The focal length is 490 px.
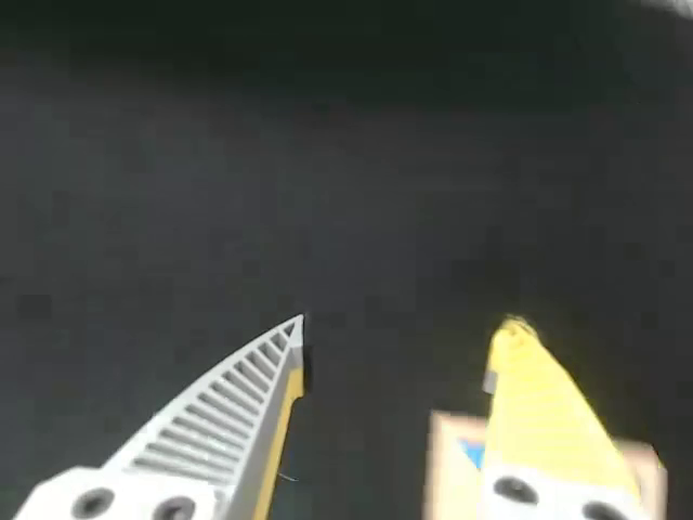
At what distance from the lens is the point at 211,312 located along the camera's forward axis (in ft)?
0.86

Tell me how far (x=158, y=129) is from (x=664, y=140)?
0.925ft

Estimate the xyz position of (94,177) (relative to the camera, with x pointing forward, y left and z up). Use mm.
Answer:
(266, 129, 41)

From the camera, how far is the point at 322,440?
257mm

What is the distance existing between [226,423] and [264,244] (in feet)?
0.59

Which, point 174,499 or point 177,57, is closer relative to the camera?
point 174,499

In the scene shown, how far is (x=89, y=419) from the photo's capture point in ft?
0.83

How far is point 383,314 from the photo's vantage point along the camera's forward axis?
0.27m

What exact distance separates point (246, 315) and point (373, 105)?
0.14 meters

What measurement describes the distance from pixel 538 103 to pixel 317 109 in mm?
124

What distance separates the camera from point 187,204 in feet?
0.88

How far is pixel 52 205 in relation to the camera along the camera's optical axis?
0.863 ft

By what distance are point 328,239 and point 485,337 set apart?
3.92 inches

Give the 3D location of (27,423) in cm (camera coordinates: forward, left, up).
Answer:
(25.2, 15.7, -8.7)

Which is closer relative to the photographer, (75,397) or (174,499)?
(174,499)

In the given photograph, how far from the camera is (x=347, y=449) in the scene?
256 millimetres

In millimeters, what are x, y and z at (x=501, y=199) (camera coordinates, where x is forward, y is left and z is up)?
(273, -92, 30)

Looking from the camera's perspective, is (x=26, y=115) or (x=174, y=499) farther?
(x=26, y=115)

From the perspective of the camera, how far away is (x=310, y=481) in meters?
0.25

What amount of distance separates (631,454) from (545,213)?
13.3 cm

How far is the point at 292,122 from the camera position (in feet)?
0.90
